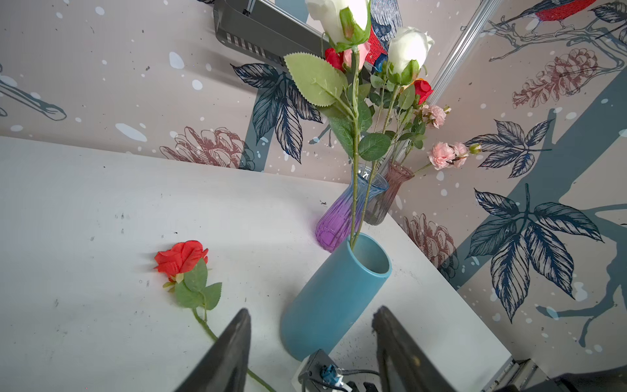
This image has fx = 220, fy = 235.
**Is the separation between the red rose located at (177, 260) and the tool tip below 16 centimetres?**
no

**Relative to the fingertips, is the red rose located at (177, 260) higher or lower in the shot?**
higher

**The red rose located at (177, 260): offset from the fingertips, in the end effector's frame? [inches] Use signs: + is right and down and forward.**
[-8.6, 6.7, 8.6]

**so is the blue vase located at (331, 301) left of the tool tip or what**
no

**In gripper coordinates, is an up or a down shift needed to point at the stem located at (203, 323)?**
down

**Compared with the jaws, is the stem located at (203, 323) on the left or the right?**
left

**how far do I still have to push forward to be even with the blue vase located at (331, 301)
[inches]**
5.7

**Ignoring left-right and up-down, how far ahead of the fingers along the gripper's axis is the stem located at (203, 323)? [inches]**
6.4

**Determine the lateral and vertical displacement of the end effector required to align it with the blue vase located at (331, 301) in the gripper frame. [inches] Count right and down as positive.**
[1.2, 6.9]

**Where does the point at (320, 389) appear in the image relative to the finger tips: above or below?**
below

